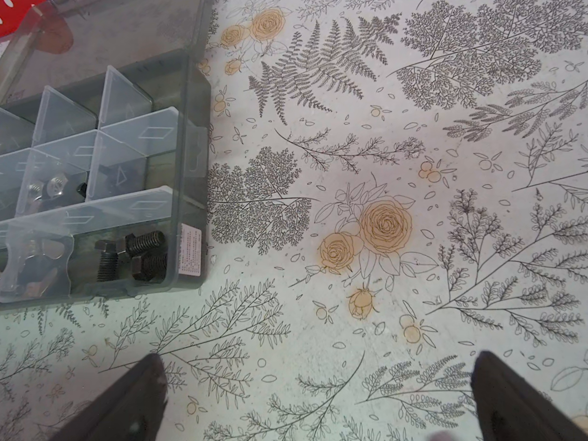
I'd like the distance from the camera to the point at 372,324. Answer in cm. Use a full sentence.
The estimated depth of the point at 372,324 from the camera is 22.5 cm.
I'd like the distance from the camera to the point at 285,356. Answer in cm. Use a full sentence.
The estimated depth of the point at 285,356 from the camera is 24.0 cm.
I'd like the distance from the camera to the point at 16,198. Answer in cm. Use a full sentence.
The estimated depth of the point at 16,198 from the camera is 35.4 cm.
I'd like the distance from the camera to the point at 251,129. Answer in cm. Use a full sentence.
The estimated depth of the point at 251,129 from the camera is 29.8 cm.
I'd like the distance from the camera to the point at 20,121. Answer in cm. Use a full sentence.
The estimated depth of the point at 20,121 from the camera is 36.4 cm.
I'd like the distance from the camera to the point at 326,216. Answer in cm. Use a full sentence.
The estimated depth of the point at 326,216 from the camera is 25.3 cm.
